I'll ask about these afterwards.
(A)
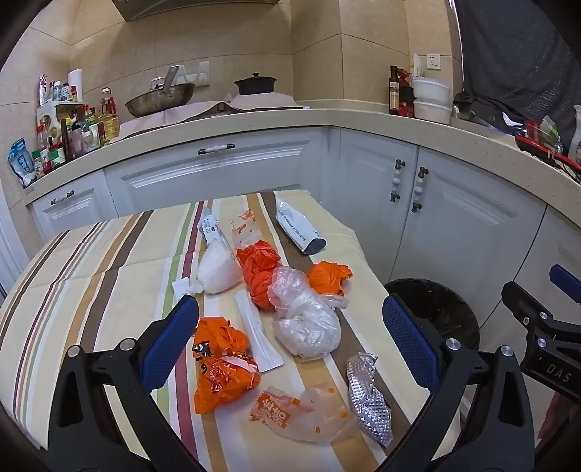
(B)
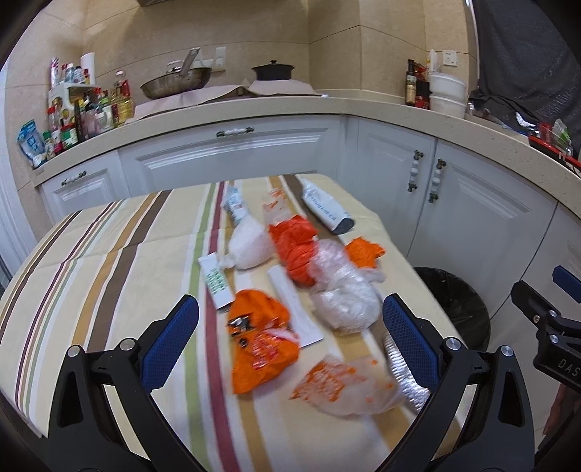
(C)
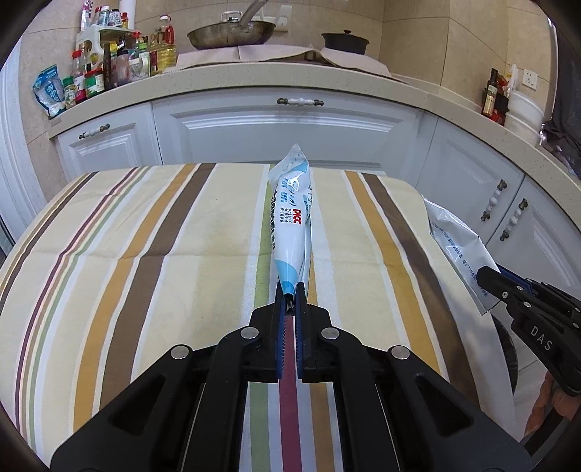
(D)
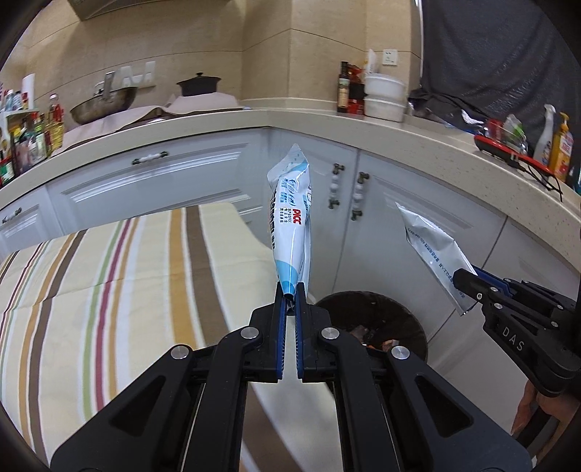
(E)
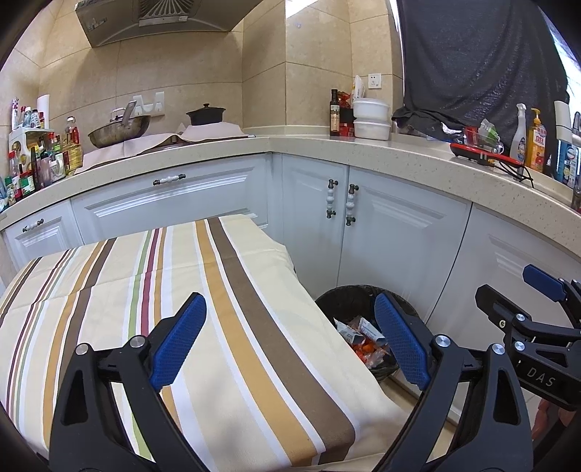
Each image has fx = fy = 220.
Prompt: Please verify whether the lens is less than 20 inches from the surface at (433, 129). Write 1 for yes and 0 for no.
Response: 0

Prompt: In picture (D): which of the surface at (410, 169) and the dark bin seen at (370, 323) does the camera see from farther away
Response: The dark bin seen at (370, 323)

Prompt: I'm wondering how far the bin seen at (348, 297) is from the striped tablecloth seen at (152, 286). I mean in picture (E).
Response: About 18.2 inches

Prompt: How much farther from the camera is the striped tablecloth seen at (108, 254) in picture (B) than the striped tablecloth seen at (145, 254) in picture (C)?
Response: 2.2 inches

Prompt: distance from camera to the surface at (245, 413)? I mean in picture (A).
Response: About 5.0 inches

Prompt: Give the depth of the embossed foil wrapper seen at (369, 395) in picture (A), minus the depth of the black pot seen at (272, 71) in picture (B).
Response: -25.0 inches

